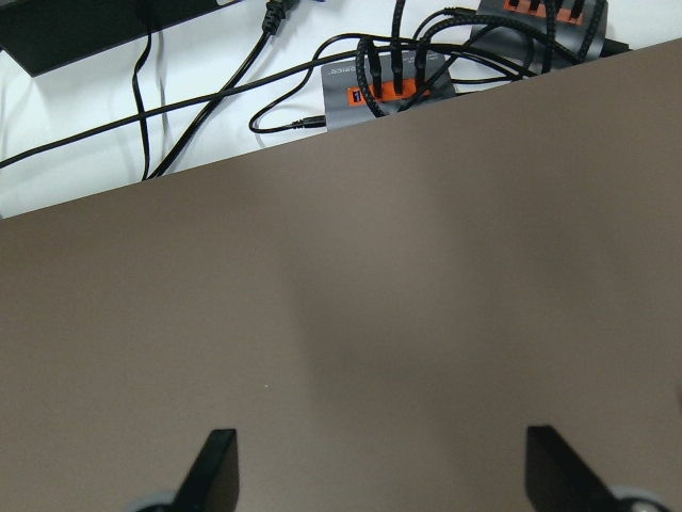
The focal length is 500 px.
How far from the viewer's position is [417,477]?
0.23m

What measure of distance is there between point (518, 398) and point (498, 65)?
237mm

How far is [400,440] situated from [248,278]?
0.385ft

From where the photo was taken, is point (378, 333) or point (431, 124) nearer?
point (378, 333)

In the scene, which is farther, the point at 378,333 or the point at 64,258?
the point at 64,258

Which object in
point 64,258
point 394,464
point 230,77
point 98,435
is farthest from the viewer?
point 230,77

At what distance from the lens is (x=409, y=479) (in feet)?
0.76

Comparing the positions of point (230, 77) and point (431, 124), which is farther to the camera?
point (230, 77)

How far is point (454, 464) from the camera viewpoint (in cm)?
23.2

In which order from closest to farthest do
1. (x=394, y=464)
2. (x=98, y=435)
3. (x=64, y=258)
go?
(x=394, y=464)
(x=98, y=435)
(x=64, y=258)

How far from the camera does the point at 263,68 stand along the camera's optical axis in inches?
15.98

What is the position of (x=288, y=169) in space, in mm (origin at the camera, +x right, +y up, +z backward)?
(-32, 54, -298)

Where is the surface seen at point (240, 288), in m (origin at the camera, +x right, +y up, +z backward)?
(-0.057, -0.017, -0.277)

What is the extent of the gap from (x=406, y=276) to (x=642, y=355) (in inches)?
4.74

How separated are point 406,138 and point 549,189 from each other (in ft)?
0.28

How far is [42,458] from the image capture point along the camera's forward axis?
0.834ft

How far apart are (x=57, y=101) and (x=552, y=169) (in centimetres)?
39.4

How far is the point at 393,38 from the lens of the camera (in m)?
0.32

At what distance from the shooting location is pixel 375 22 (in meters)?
0.41

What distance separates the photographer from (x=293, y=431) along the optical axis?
246 millimetres

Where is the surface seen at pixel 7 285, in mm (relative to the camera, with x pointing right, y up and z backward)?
(-197, -16, -292)

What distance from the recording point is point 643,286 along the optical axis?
0.25 m

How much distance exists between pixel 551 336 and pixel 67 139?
35.9 centimetres
